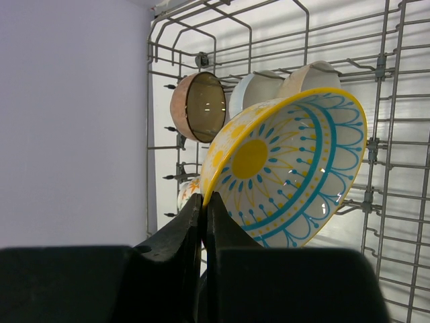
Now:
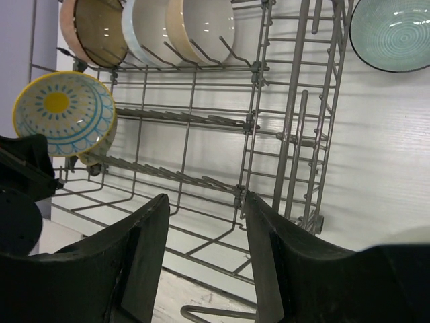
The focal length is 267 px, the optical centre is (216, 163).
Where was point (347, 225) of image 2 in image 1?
out of view
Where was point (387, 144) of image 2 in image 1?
out of view
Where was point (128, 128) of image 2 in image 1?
hidden
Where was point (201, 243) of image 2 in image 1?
hidden
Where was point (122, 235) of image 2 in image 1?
on the gripper
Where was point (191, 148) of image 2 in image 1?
hidden
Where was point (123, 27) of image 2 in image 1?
[232, 116]
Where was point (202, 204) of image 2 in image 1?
hidden
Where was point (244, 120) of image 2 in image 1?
[359, 194]
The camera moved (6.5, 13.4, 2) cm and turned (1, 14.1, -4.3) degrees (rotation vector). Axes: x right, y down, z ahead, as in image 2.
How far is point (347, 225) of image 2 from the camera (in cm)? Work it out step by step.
Match in image 1: out of view, so can't triangulate
Estimated depth ≈ 36.3 cm
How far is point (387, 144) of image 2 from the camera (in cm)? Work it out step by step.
Match in image 1: out of view, so can't triangulate
Estimated depth ≈ 33.8 cm
